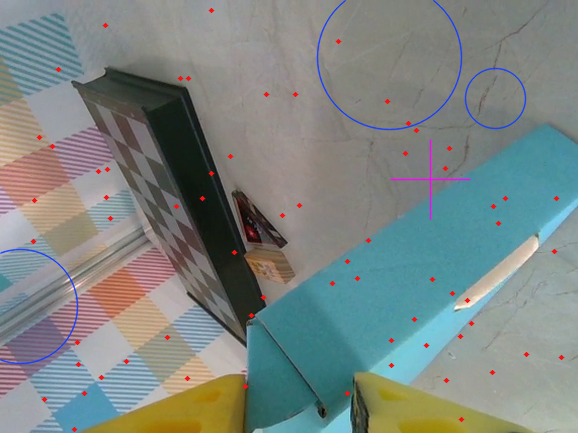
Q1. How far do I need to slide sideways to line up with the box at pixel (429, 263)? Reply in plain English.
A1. Lining my fingers up with the box at pixel (429, 263) takes a sideways move of 3.7 cm to the right.

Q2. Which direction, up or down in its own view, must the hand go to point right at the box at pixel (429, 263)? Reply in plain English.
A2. Judging by the wrist camera, the tool tip reaches alignment with the box at pixel (429, 263) by moving up.

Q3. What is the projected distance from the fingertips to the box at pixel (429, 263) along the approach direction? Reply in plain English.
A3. Projected onto the approach axis, the distance from the fingertips to the box at pixel (429, 263) comes to 3.2 cm.

